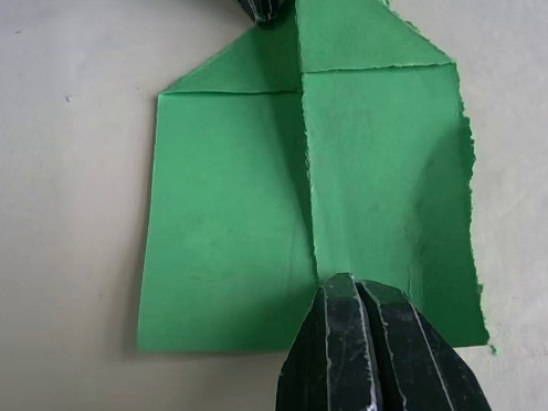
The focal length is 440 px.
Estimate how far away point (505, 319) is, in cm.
10.7
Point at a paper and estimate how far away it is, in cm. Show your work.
Position in the image: (314, 164)
Opposite edges: (155, 166), (473, 159)
Size in the image = sqrt((473 - 155)^2 + (166 - 159)^2) = 318 px
Physical size: about 8.9 cm
Distance from the camera = focal length * physical size / size in the image = 440 * 8.9 / 318 = 12.3 cm
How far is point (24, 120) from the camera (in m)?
0.129
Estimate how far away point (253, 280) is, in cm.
10.8
